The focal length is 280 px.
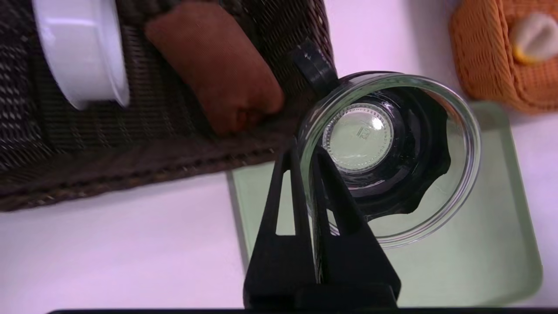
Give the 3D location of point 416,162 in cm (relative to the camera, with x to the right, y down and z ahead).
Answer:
(9.1, 0.2, 18.5)

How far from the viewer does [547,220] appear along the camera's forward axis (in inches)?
15.82

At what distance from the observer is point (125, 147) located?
0.281 metres

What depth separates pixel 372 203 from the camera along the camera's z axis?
18.7cm

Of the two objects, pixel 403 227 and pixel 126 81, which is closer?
pixel 403 227

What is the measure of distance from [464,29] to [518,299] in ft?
1.203

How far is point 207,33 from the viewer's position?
0.244 m

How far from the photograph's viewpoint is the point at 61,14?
188mm

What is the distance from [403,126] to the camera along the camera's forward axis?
0.608 ft

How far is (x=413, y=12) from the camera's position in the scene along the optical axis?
390 mm

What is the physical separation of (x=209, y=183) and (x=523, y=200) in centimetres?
43.5

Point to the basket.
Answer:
(131, 153)

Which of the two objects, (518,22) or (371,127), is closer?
(371,127)

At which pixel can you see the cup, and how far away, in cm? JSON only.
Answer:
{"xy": [453, 205], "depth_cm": 17.3}

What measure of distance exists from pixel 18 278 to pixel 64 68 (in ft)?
0.689

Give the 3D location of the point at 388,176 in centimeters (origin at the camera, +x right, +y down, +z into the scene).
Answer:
(7.5, 1.2, 19.1)

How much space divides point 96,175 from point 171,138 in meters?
0.104

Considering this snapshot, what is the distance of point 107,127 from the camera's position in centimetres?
28.0

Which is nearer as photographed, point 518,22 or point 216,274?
point 216,274
